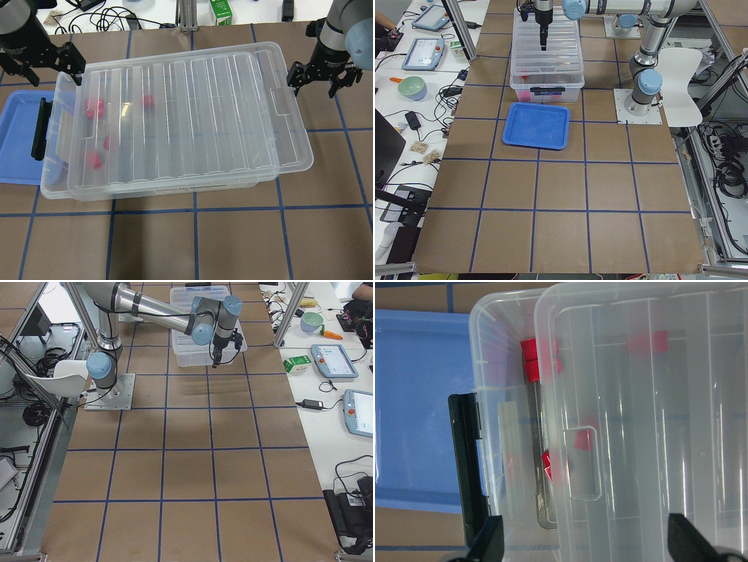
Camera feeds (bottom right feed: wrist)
In terms of distance from the camera, does the clip @ (467, 468) exceed the spot at pixel (425, 406)? Answer: Nope.
I want to know how far the blocks @ (532, 358) is from the camera. [mm] Just the number. Answer: 434
How far apart are the spot at pixel (505, 511) and the spot at pixel (448, 363) in real space, point to point? [mm] Just the number. Answer: 288
When you look at this photo, can you tell me which of the two, the spot at pixel (505, 511) or the spot at pixel (439, 315), is positioned farther away from the camera that took it? Answer: spot at pixel (439, 315)
The spot at pixel (448, 363) — depth? [mm] Just the number. Answer: 479
Which is nearer in depth, the spot at pixel (402, 524) or the spot at pixel (481, 535)? Answer: spot at pixel (481, 535)
What is the depth value of the spot at pixel (450, 344)? [mm] Just the number. Answer: 474
How far is it from the clip @ (467, 468) over to the blocks @ (532, 358)? [mm] Just the number. Answer: 205
